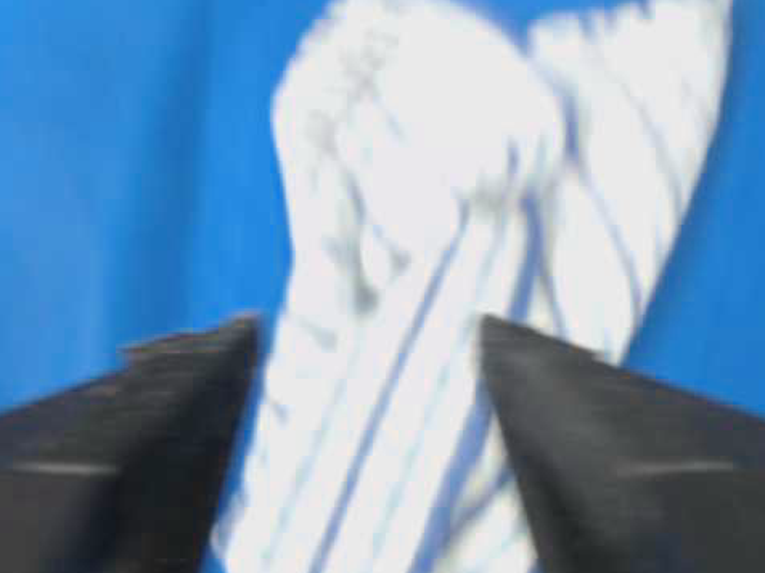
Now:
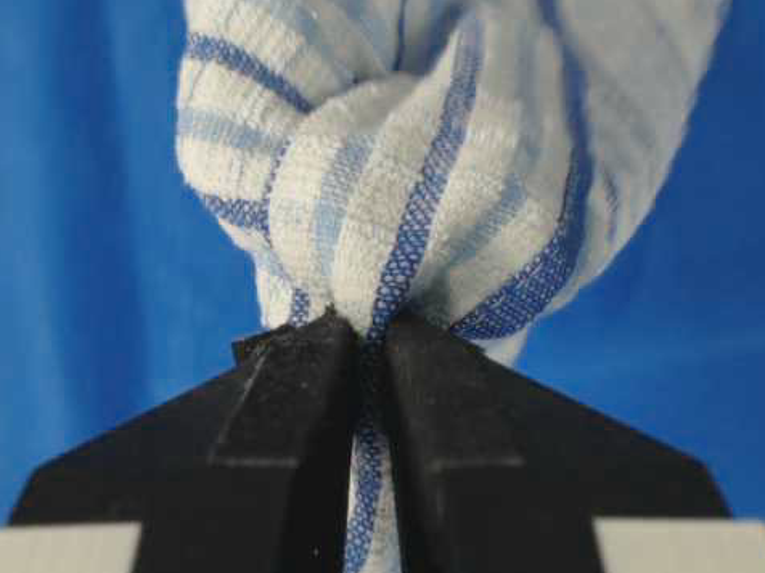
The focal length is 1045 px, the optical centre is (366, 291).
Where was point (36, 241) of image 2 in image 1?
[110, 239]
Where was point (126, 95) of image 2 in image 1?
[214, 140]
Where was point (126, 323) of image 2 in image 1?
[176, 315]
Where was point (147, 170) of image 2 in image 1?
[220, 199]
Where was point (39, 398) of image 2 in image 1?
[83, 365]
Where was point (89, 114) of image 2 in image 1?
[179, 149]
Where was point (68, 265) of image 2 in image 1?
[135, 262]
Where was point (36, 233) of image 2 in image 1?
[112, 233]
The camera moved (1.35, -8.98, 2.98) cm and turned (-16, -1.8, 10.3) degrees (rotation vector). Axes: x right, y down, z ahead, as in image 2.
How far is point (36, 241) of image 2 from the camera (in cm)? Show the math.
Same point in image 1: (110, 239)
Lens distortion: small
Without the rotation = (110, 239) rotated by (16, 1.8, -10.3) degrees = (101, -15)
Disparity in y = -15 − 241 = -256 px
Pixels from centre = -15 − 291 = -306 px
Depth = (focal length × move down − pixels from centre × move ahead) / disparity = (1045 × (-8.98) − (-306) × 2.98) / (-256) = (-9384.1 − (-911.88)) / (-256) = -8472.22 / (-256) = 33.1 cm
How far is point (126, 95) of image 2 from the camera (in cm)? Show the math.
Same point in image 1: (214, 140)
Lens distortion: small
Without the rotation = (214, 140) rotated by (16, 1.8, -10.3) degrees = (183, -146)
Disparity in y = -146 − 95 = -241 px
Pixels from centre = -146 − 291 = -437 px
Depth = (focal length × move down − pixels from centre × move ahead) / disparity = (1045 × (-8.98) − (-437) × 2.98) / (-241) = (-9384.1 − (-1302.26)) / (-241) = -8081.84 / (-241) = 33.5 cm
